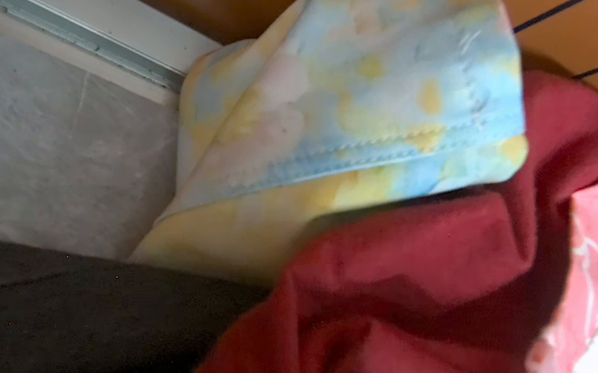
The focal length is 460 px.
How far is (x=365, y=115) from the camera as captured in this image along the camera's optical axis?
0.370 feet

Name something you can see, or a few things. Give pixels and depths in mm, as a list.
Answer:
- pastel fabric [359,97]: 114 mm
- cloth [430,272]: 111 mm

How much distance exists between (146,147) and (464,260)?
113 millimetres

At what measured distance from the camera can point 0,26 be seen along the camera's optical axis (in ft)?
0.505

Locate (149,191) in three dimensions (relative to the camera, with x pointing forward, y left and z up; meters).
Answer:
(0.163, 0.054, -0.001)

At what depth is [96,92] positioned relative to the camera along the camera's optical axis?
0.521 ft

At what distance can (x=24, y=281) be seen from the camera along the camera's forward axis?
4.42 inches

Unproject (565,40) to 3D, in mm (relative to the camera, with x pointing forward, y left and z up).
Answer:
(163, -95, 49)

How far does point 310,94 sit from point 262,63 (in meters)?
0.023

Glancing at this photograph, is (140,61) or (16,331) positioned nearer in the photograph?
(16,331)

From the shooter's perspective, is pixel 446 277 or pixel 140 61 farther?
pixel 140 61

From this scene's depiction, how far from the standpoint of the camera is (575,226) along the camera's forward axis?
15.0cm

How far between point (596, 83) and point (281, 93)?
0.448ft

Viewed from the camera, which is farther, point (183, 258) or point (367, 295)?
point (183, 258)

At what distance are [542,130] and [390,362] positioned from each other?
0.323 ft

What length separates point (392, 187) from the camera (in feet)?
0.369

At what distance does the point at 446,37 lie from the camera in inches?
4.39

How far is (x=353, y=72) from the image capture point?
0.117 meters
